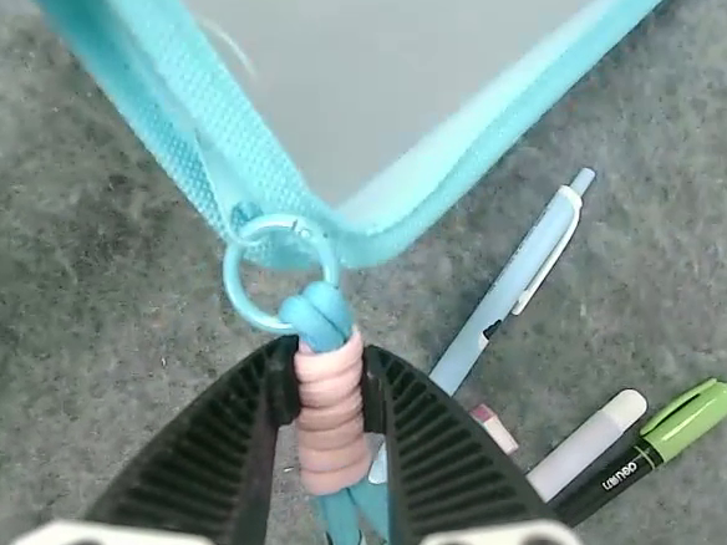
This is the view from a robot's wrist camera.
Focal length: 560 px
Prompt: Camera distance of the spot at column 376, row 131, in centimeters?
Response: About 19.9cm from the camera.

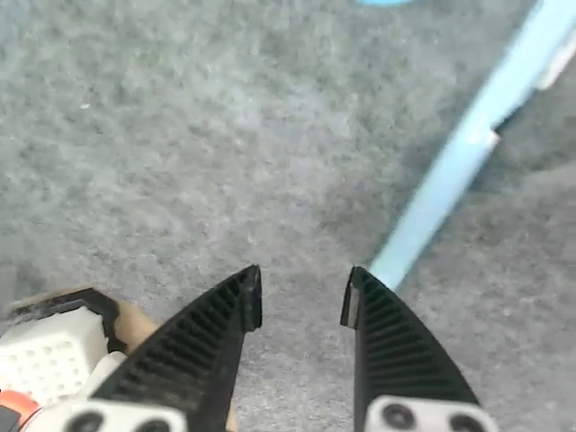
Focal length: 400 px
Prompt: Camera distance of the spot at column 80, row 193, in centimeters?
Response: About 14.6cm from the camera.

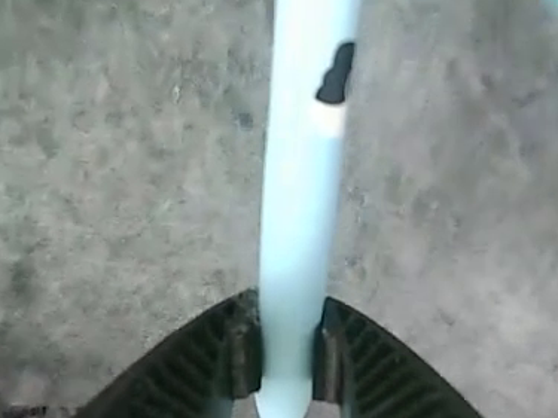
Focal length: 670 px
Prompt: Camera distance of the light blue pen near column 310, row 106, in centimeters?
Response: About 9.7cm from the camera.

